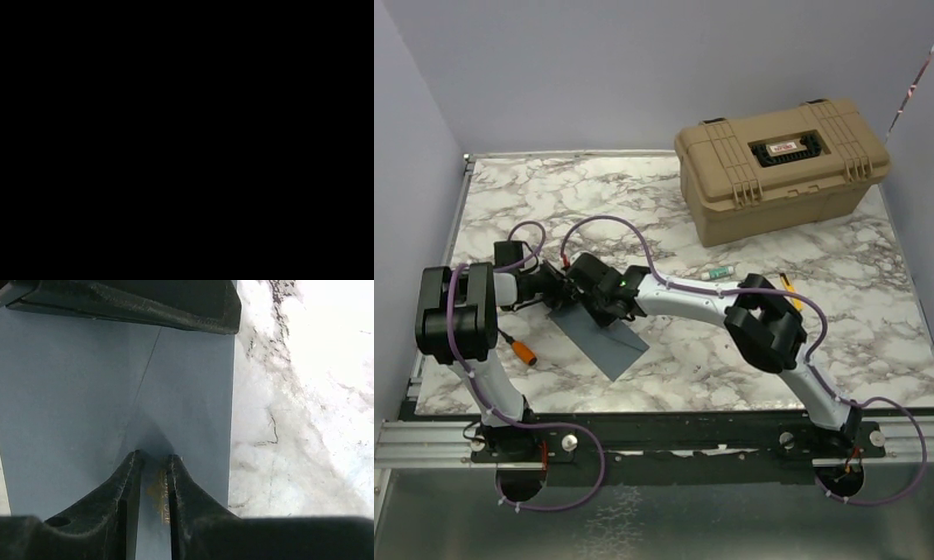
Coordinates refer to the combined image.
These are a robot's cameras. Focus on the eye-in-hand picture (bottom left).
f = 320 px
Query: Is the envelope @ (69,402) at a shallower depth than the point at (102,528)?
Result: no
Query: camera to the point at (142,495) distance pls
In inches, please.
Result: 6.2 in
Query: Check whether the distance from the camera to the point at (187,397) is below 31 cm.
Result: yes
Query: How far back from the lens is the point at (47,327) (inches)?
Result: 5.3 in
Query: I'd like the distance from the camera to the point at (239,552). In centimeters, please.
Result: 3.3 cm
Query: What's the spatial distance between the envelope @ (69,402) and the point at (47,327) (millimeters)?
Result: 34 mm
